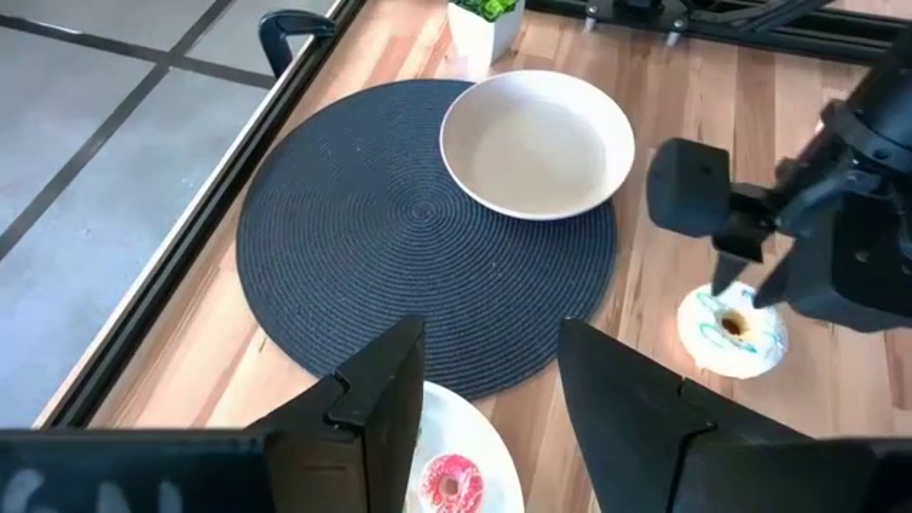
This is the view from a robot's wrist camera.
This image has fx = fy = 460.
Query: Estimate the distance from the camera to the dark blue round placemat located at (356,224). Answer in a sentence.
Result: The distance from the camera to the dark blue round placemat located at (356,224) is 47.1 cm.
